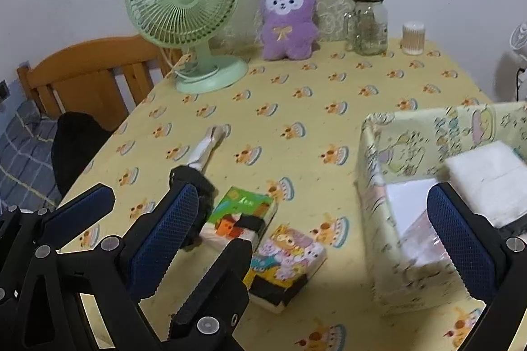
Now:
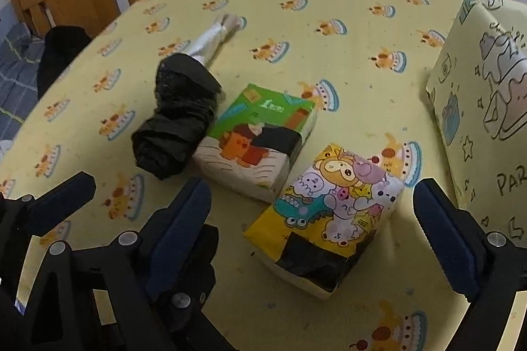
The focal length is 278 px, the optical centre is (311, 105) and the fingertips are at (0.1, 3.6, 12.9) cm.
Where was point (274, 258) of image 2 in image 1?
[247, 288]
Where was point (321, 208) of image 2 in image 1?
[273, 261]
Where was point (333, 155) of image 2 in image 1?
[282, 230]
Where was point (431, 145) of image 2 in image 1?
[356, 218]
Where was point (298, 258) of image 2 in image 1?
[259, 288]
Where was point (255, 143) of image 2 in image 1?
[236, 225]
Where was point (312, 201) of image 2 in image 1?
[268, 258]
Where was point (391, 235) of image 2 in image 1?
[321, 277]
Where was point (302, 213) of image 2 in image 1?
[261, 264]
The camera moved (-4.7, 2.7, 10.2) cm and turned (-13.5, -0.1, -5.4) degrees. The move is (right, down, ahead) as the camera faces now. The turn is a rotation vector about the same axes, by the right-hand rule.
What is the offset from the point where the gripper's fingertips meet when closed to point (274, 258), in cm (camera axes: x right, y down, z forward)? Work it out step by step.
Match in image 1: (247, 288)
Lens distortion: too large to triangulate
Depth ≈ 11.0 cm
Right of the camera ≈ -1.6 cm
Down from the camera ≈ 6.8 cm
From the fingertips = (right, down, depth) − fingertips = (-1.6, 6.8, 11.0) − (0.1, 3.6, 12.9) = (-1.7, 3.2, -1.9) cm
Between the fingers? no
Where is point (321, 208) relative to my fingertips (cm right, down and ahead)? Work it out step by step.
Match in image 1: (273, 261)
Lens distortion: too large to triangulate
Depth ≈ 12.8 cm
Right of the camera ≈ 0.5 cm
Down from the camera ≈ 5.0 cm
From the fingertips = (right, down, depth) − fingertips = (0.5, 5.0, 12.8) − (0.1, 3.6, 12.9) = (0.4, 1.4, -0.1) cm
Between the fingers? maybe
